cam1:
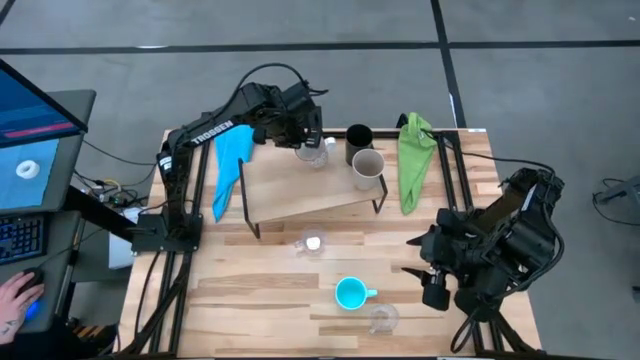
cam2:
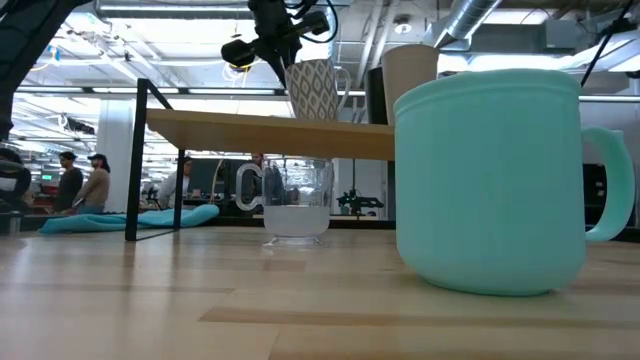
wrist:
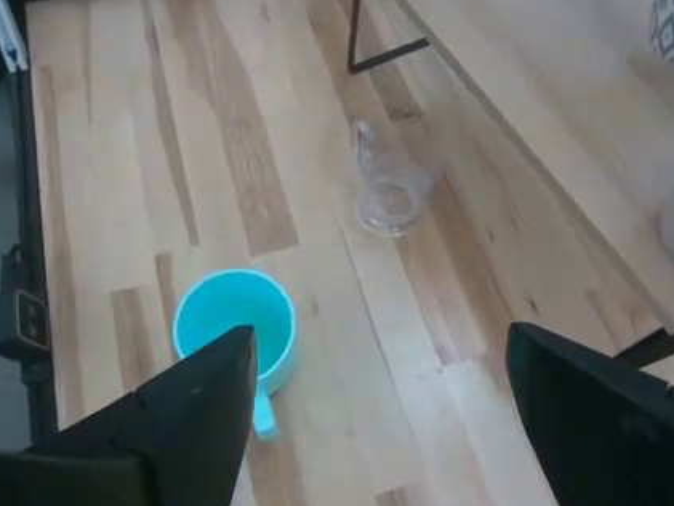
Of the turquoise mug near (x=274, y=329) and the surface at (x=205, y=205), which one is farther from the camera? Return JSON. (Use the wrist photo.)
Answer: {"answer": "surface at (x=205, y=205)"}
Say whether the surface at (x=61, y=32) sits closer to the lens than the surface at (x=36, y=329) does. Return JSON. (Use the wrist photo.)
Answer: {"answer": false}
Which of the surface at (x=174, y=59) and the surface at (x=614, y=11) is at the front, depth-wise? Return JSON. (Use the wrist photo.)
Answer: {"answer": "surface at (x=614, y=11)"}
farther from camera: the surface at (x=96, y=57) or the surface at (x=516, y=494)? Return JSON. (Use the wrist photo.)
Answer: {"answer": "surface at (x=96, y=57)"}
